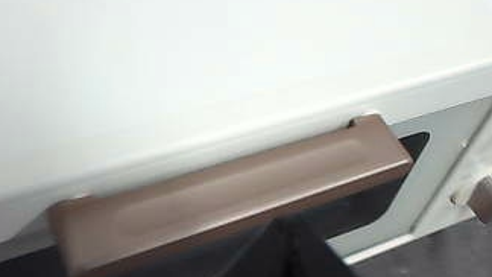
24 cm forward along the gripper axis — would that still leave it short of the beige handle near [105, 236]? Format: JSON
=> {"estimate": false}
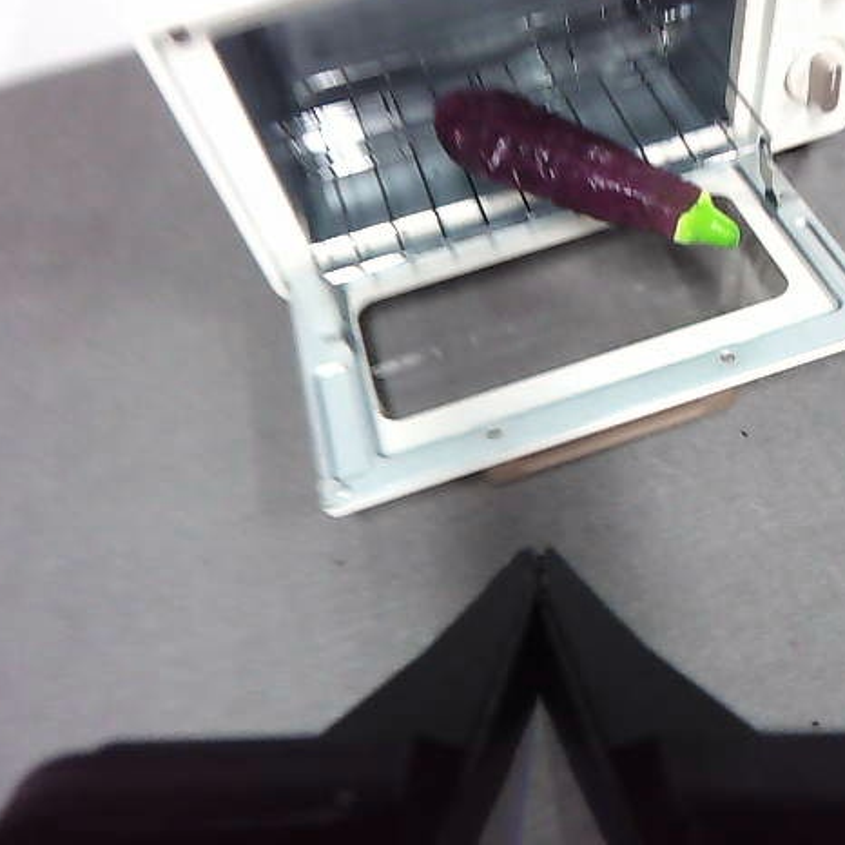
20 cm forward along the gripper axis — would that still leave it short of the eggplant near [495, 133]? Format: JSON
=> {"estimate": true}
